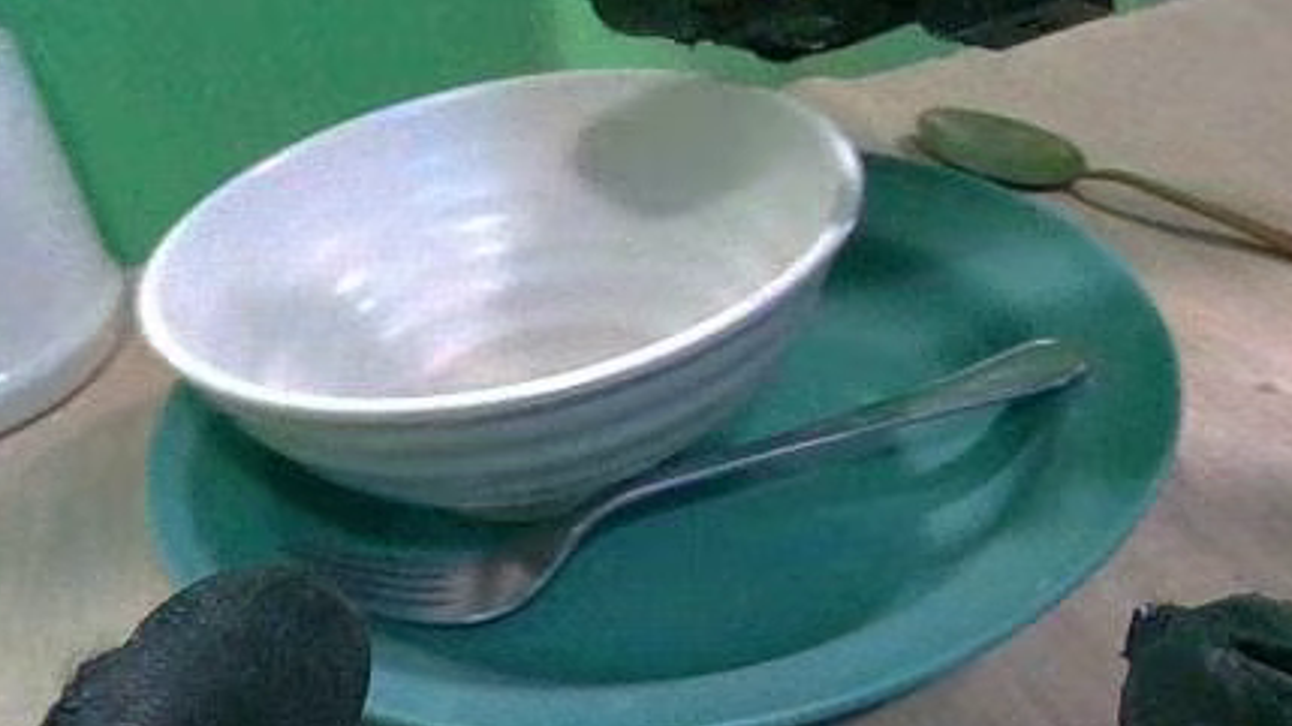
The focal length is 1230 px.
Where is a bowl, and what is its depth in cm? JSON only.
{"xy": [483, 299], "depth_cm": 32.2}
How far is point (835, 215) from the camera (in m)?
0.249
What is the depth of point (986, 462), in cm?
26.5
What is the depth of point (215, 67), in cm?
43.8
